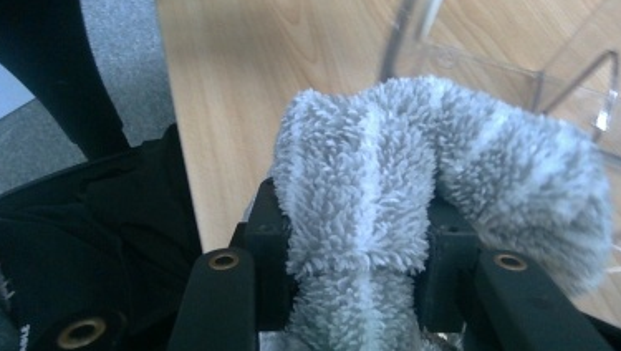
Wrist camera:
<question>Is the spot at (341,43) or is the spot at (144,326) the farther one from the camera?</question>
<answer>The spot at (341,43).</answer>
<question>What is the depth value of the spot at (345,341)? A rough figure will do.</question>
<answer>~3 inches.</answer>
<question>how far is the spot at (605,139) from the spot at (338,62) in real life
A rough figure will do.</question>
<answer>~7 inches.</answer>
<question>For the spot at (605,139) and the spot at (290,212), whose distance to the camera is larger?</question>
<answer>The spot at (605,139).</answer>
<question>depth of the spot at (274,76)
A rough figure will do.</question>
<answer>~10 inches.</answer>
<question>What's the z-distance of the spot at (338,62) from the camera? A rough figure will do.</question>
<answer>~10 inches.</answer>
<question>Give an estimate of the distance between the spot at (341,43) and the spot at (274,76). A rough figure will do.</question>
<answer>~2 inches.</answer>
